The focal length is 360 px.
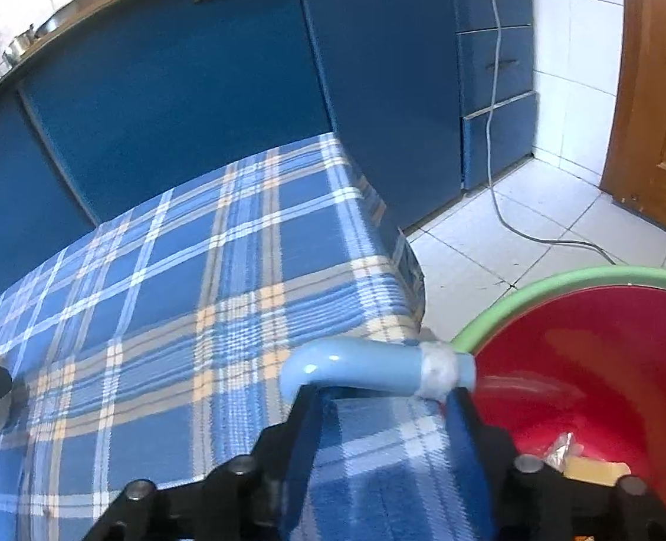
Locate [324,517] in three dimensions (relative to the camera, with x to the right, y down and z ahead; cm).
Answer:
(-0.6, 8.1, 10.0)

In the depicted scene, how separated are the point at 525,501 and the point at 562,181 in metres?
1.261

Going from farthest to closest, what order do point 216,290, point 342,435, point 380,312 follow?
point 216,290, point 380,312, point 342,435

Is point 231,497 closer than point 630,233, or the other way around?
point 231,497

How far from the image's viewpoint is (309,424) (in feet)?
0.322

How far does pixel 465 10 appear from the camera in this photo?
0.670 m

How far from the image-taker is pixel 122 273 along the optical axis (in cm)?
24.3

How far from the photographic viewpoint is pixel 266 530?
0.200 ft

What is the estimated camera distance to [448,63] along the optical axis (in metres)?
0.738

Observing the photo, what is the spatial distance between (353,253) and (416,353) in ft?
0.250

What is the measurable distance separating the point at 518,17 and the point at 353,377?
1.129 meters

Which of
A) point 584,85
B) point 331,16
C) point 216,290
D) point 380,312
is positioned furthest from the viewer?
point 584,85

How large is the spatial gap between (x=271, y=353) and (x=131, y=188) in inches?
20.01

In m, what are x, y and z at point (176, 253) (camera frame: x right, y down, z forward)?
(-0.109, -0.014, 0.235)

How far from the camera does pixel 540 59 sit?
2.892 feet

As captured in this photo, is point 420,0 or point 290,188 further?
point 420,0

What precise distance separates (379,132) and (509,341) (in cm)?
67.0

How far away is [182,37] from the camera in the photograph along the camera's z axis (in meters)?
0.439

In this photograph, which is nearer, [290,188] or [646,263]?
[290,188]

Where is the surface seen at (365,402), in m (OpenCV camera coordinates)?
(0.011, 0.048, 0.126)

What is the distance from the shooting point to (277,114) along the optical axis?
0.605 metres

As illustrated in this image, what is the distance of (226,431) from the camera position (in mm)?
133

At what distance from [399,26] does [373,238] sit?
2.185 feet
